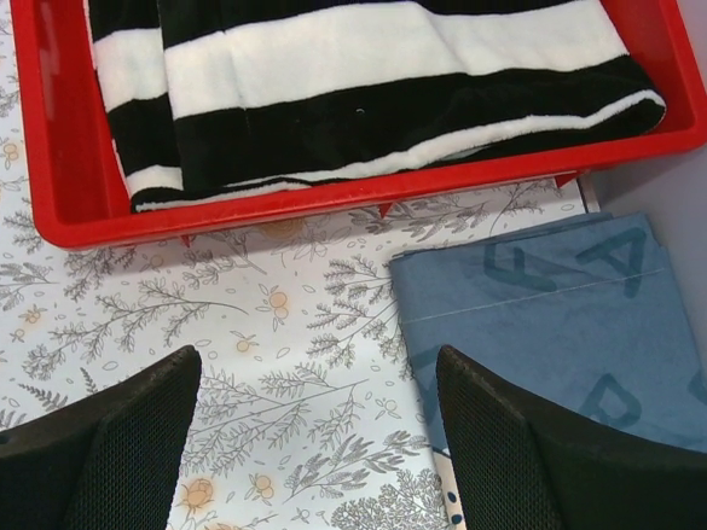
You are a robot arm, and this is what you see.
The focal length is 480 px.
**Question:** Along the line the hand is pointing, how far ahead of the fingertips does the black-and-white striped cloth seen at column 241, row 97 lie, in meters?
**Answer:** I'd say 0.232m.

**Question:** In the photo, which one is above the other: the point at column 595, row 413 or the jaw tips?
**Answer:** The jaw tips appear above the point at column 595, row 413 in the photo.

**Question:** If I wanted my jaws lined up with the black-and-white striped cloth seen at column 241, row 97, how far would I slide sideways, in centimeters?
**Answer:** Approximately 5.5cm left.

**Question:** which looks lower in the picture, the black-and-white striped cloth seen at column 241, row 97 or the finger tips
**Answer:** In the picture, the finger tips appear lower than the black-and-white striped cloth seen at column 241, row 97.

